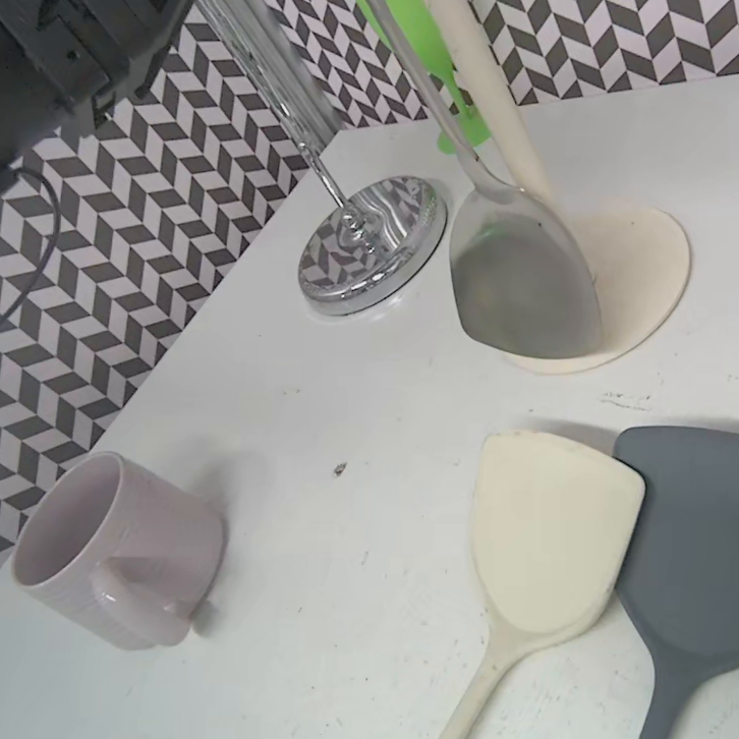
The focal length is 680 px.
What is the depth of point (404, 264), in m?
0.564
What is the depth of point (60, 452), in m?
0.681
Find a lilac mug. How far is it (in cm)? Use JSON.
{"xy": [117, 550], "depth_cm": 40.6}
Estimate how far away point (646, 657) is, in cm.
29.9
